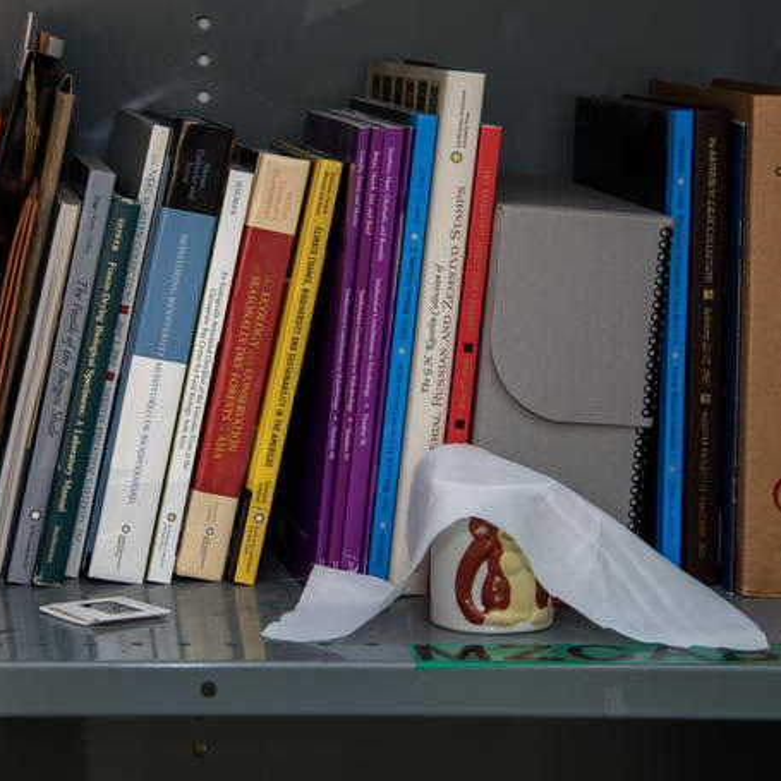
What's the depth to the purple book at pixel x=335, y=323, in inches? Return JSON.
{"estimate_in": 46.9}

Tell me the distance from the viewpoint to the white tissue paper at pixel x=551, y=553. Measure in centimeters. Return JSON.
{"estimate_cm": 112.5}

